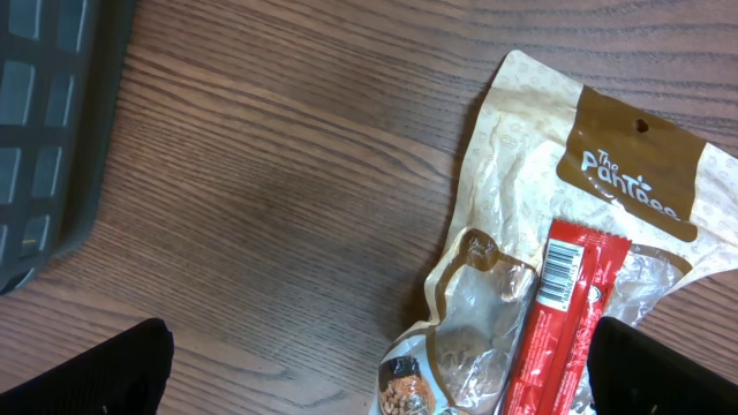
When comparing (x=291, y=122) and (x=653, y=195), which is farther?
(x=291, y=122)

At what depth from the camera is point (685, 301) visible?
0.21m

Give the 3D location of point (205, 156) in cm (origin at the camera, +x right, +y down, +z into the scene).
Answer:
(-10.1, -3.3, 22.9)

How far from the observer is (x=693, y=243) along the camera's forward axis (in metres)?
0.18

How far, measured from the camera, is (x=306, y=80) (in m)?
0.22

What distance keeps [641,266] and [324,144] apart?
0.18 meters

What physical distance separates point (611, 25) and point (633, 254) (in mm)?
120

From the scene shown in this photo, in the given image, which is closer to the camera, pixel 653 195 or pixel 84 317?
pixel 653 195

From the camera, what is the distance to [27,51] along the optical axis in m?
0.15

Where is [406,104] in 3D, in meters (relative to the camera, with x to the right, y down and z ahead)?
(0.020, -0.060, 0.213)

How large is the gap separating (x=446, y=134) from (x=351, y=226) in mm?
77

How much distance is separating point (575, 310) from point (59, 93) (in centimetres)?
26.9

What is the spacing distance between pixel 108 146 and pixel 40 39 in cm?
8.6

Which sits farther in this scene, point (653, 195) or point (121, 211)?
point (121, 211)

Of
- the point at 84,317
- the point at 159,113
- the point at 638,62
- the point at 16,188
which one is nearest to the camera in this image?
the point at 16,188

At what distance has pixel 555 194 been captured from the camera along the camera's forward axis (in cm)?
18.5

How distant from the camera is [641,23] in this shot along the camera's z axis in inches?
7.66

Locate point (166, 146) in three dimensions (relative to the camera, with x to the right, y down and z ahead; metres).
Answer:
(-0.127, -0.039, 0.231)

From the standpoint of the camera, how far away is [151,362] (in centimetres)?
8.3

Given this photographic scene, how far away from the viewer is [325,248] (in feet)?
0.75

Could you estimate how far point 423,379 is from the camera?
198 millimetres

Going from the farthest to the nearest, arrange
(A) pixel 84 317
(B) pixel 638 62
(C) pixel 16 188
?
(A) pixel 84 317, (B) pixel 638 62, (C) pixel 16 188

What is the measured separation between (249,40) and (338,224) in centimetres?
11.9
